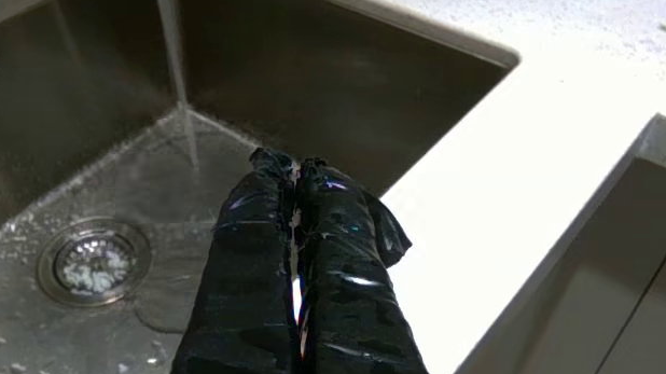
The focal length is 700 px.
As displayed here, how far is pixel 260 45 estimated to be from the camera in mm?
727

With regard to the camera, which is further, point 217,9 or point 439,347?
point 217,9

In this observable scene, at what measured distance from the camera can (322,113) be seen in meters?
0.72

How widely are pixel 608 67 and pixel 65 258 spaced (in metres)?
0.50

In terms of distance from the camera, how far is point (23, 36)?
625mm

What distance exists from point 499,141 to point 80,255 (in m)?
0.41

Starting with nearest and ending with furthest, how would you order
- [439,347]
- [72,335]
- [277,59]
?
1. [439,347]
2. [72,335]
3. [277,59]

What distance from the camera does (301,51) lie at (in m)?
0.70

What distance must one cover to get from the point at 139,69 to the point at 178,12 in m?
0.07

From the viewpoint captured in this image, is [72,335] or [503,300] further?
[72,335]

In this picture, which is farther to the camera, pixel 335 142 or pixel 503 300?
pixel 335 142

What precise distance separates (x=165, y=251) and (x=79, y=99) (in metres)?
0.18

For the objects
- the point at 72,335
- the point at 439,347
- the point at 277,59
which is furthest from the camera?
the point at 277,59

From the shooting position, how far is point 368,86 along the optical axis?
671mm

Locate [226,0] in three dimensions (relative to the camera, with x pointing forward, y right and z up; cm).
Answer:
(72.2, -10.8, 18.7)

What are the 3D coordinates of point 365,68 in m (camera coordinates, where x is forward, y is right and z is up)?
(0.661, 0.028, 0.105)

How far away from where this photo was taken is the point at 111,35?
710mm

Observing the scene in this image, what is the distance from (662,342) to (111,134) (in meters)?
0.57

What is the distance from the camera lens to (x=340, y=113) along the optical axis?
27.80 inches

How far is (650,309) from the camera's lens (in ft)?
2.07

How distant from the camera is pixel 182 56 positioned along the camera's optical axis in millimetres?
800

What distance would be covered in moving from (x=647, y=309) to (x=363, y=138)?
287 mm

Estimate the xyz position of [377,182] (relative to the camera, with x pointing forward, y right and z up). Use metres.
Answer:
(0.719, 0.043, 0.002)
